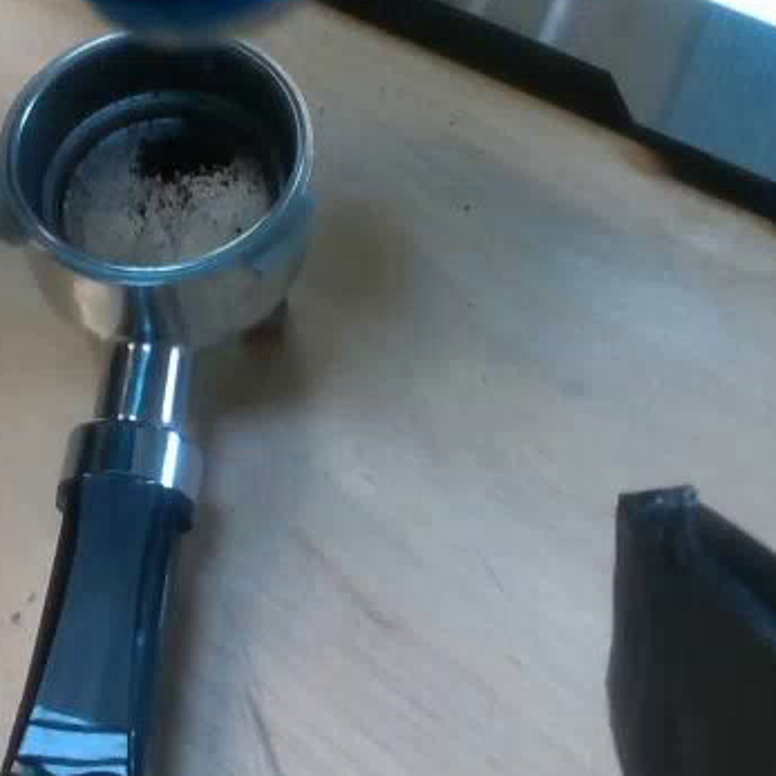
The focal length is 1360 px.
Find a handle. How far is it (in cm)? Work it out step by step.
Location: (72, 768)
Edge pixels: (36, 644), (157, 664)
Span in the image = √((157 - 36)² + (664 - 644)²) = 123 px
Physical span ≈ 2.1 cm
Depth = focal length · physical span / span in the image = 1360 · 2.1 / 123 = 23.2 cm
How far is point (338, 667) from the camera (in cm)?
26.4
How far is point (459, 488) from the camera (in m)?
0.286
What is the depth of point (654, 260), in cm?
31.8
